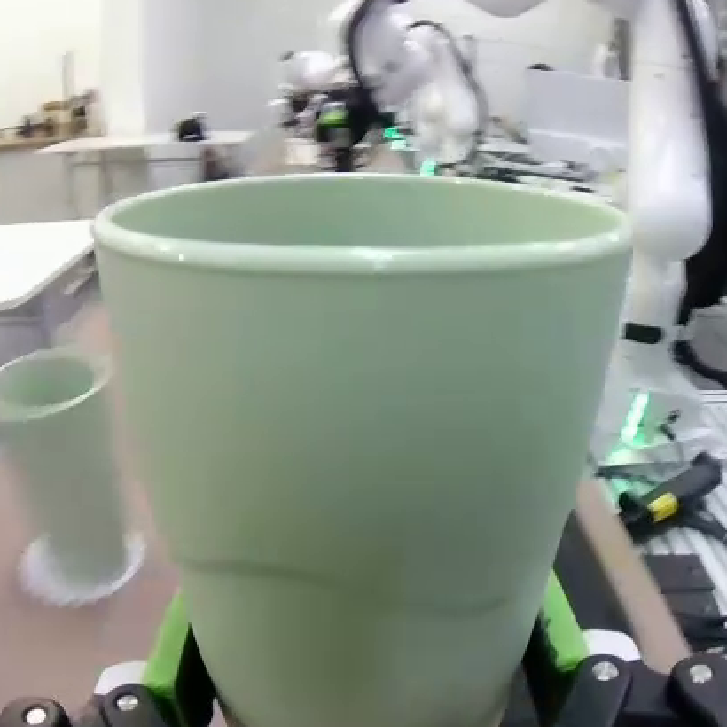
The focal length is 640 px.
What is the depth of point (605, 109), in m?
2.06
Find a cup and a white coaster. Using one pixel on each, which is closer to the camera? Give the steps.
Cup: pixel (364, 359), depth ≈ 5.9 cm
White coaster: pixel (41, 580), depth ≈ 41.1 cm
Compare the depths: 5.9 < 41.1
Closer: cup
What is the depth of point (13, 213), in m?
3.43
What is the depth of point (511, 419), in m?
0.07
